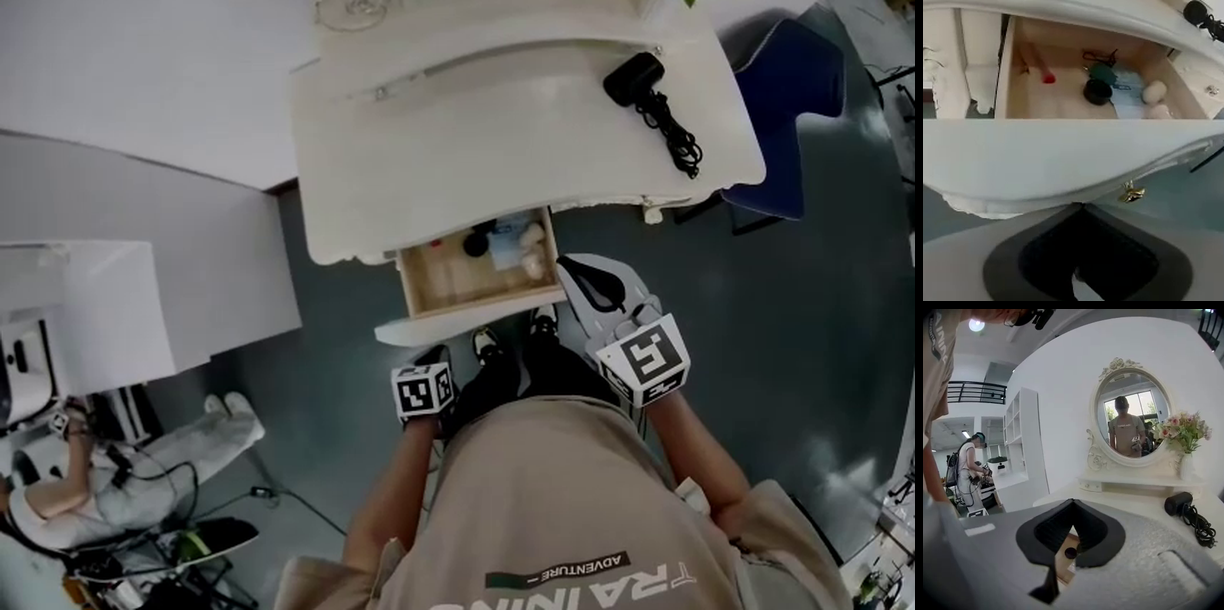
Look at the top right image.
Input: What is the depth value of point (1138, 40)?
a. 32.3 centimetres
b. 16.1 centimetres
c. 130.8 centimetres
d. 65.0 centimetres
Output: a. 32.3 centimetres
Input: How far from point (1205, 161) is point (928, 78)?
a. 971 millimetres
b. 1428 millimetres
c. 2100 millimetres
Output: b. 1428 millimetres
